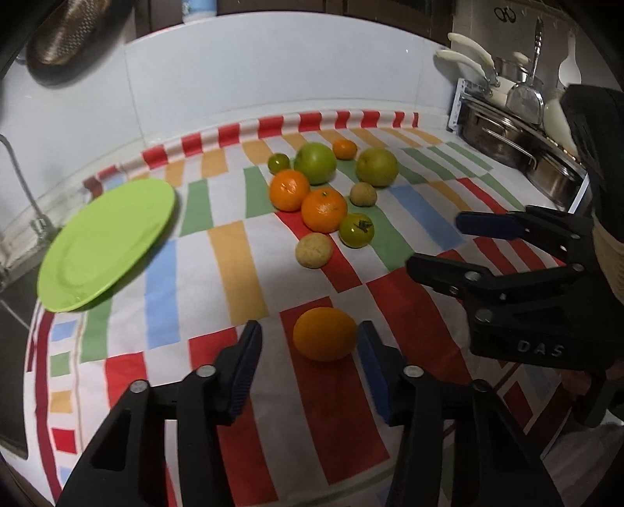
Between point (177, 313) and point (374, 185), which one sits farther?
point (374, 185)

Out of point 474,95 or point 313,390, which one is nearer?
point 313,390

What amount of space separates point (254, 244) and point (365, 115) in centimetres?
38.6

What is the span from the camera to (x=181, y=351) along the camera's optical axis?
14.0cm

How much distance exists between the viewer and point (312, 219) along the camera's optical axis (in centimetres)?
19.9

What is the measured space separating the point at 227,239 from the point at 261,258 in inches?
1.67

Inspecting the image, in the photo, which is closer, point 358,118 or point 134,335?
point 134,335

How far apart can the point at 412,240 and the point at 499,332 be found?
0.156 metres

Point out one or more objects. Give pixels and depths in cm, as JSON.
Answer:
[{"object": "lone orange fruit", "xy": [325, 334], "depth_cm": 12.7}, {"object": "smooth lime-green plate", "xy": [105, 246], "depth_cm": 20.2}]

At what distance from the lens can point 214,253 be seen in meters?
0.198

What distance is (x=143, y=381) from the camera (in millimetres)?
63

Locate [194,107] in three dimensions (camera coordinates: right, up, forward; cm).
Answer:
(-19.5, 26.6, 30.6)

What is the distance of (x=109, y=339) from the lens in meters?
0.137

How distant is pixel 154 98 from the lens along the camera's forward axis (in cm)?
25.9

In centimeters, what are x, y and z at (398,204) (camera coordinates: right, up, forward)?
(9.9, 6.7, 24.8)

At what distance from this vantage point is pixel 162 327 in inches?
5.90

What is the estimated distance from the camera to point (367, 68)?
1.150ft

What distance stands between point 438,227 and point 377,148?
0.114 metres
